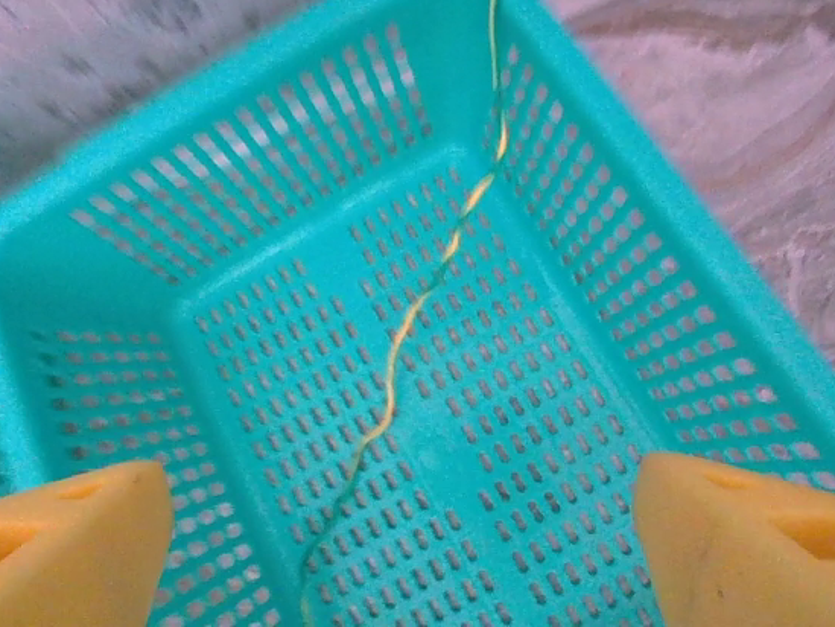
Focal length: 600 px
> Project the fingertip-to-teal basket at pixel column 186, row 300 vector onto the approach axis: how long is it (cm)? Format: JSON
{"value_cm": 22.3}
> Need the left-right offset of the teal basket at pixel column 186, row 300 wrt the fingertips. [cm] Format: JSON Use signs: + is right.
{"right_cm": -11.8}
